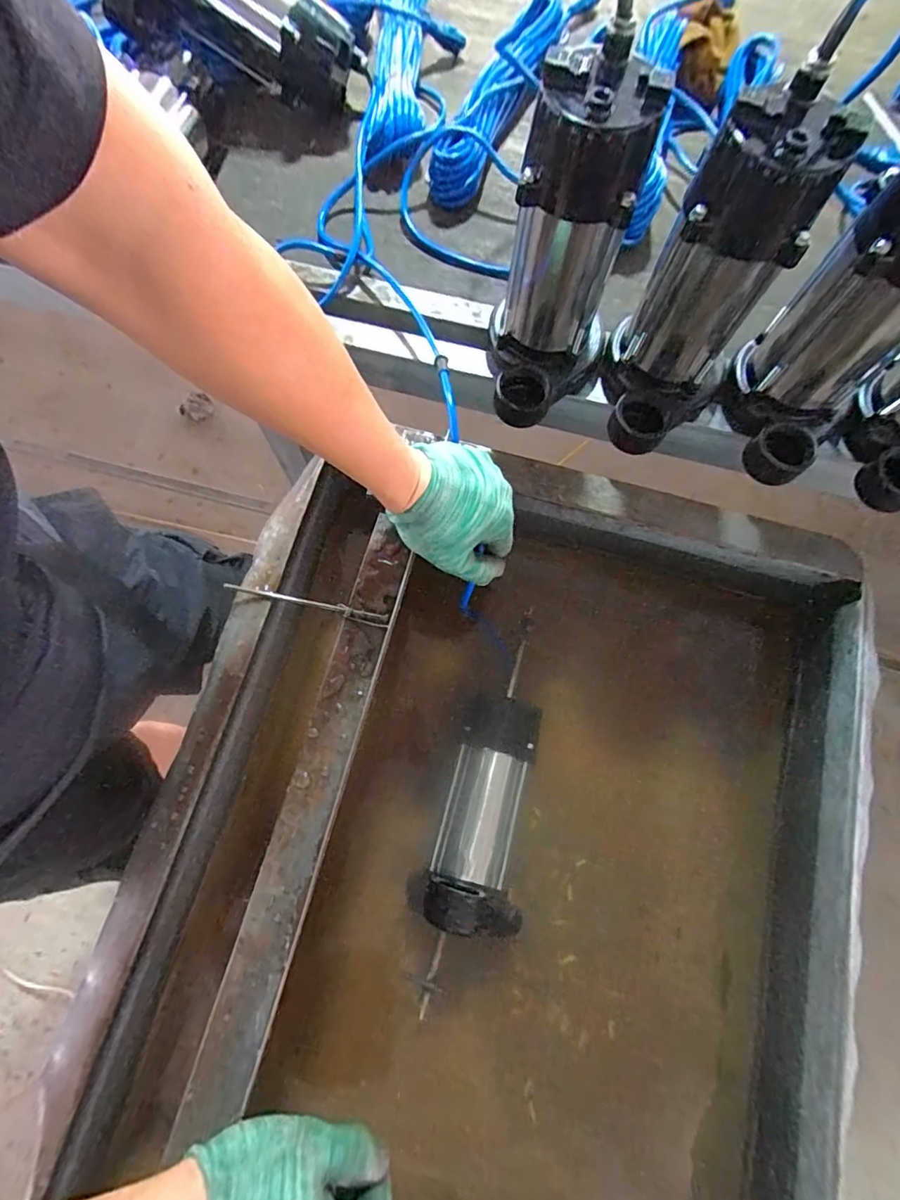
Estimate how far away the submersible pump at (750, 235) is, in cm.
43.3
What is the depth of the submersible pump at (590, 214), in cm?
44.0
